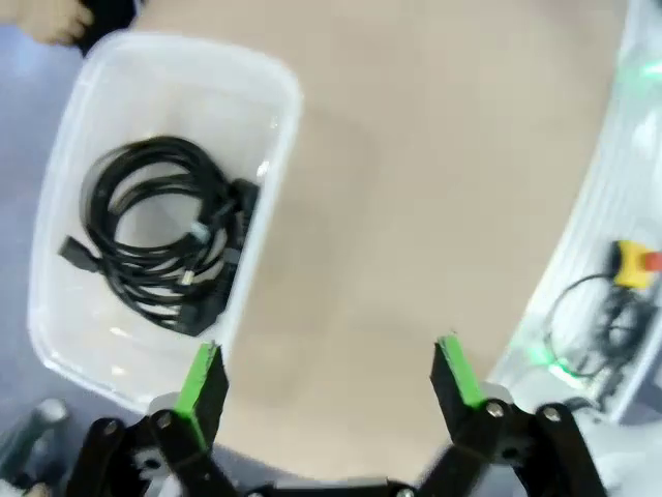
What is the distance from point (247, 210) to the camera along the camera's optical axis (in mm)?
335

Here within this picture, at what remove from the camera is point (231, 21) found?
363 millimetres

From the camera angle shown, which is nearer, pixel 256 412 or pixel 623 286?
pixel 256 412

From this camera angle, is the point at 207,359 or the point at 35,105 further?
the point at 35,105

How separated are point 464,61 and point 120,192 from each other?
41.1cm

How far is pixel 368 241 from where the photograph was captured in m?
0.41

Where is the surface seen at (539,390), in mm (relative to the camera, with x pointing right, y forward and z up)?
(358, 543, -231)

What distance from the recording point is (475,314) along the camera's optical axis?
42.4 cm

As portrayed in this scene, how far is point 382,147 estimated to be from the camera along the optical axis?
39.3 centimetres

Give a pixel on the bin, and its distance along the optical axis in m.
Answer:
(260,78), 0.286 m

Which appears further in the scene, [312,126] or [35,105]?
[35,105]

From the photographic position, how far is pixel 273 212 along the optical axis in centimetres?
39.9

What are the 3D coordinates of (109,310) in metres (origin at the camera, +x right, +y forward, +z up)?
(-0.267, 0.398, -0.066)

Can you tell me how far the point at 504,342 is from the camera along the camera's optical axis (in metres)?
0.43

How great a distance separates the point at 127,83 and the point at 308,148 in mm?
205

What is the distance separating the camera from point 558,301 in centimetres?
58.2

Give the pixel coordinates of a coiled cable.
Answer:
(156, 250)

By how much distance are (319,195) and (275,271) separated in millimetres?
96

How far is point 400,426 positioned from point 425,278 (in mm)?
194
